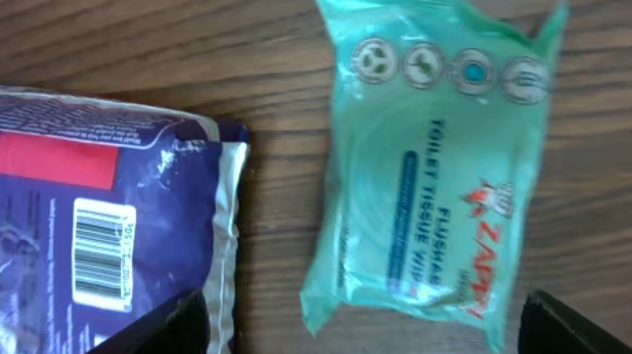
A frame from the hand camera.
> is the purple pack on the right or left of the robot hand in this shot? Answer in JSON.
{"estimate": "left"}
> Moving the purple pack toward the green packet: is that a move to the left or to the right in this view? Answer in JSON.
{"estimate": "right"}
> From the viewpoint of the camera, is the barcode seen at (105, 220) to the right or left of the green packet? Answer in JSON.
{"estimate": "left"}
